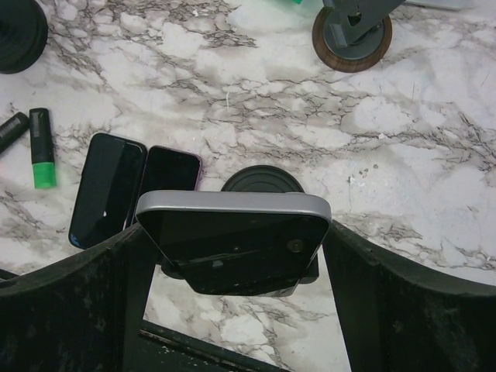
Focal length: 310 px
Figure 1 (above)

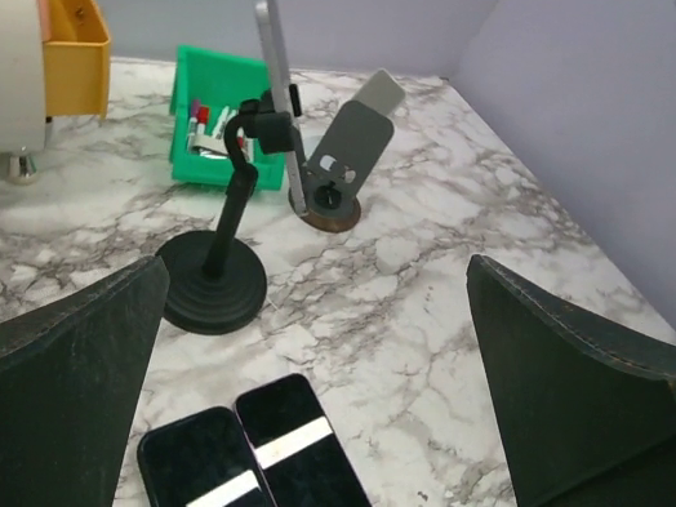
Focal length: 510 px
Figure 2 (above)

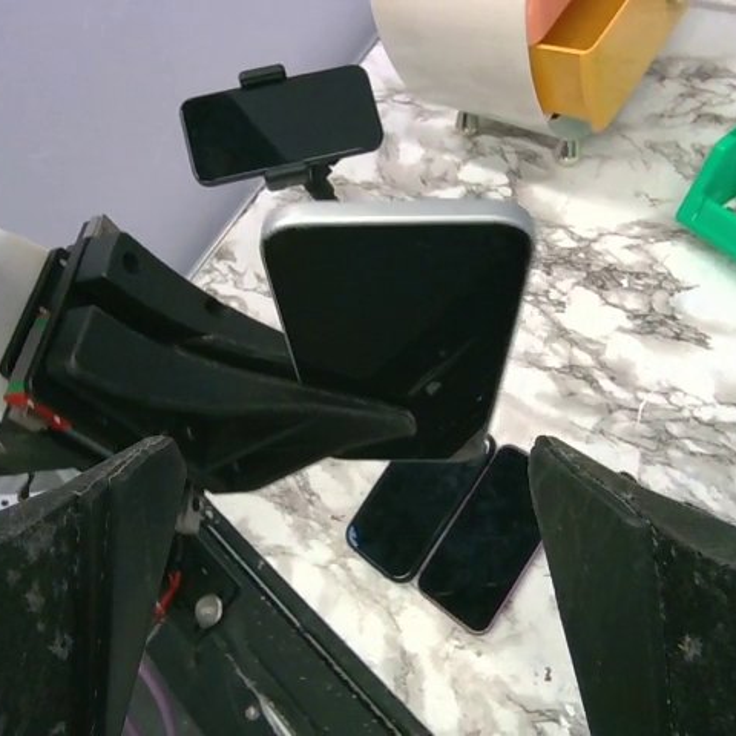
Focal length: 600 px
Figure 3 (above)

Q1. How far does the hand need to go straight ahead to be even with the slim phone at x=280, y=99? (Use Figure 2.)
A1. Roughly 171 millimetres

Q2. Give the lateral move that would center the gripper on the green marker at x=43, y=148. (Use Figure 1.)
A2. 261 millimetres to the left

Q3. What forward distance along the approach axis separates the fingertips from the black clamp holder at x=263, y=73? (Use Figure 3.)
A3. Roughly 386 millimetres

